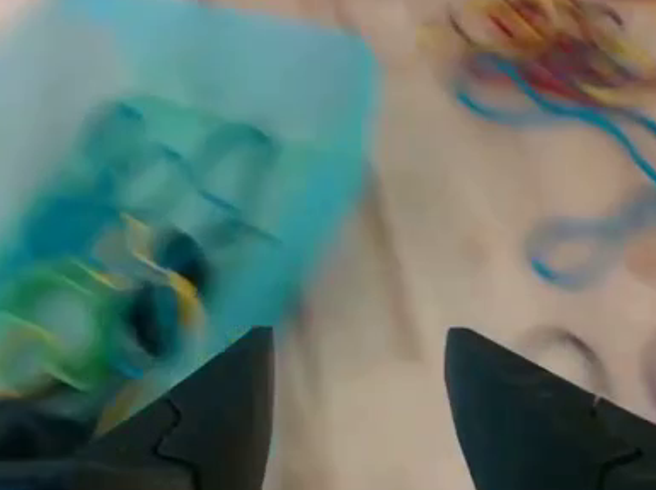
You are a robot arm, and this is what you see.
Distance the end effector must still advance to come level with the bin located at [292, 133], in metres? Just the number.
0.192

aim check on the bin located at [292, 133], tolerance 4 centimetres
Yep.

